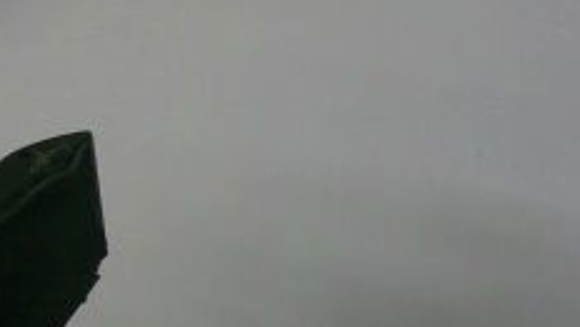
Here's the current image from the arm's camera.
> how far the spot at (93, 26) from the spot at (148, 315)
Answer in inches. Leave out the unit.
5.5
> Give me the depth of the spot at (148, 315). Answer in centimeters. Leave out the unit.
16.3
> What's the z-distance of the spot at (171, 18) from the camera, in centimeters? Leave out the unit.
23.6
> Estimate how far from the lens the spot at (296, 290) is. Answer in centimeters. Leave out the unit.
16.1
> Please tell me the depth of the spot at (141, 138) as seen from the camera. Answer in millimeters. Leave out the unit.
200
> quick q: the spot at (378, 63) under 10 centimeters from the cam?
no
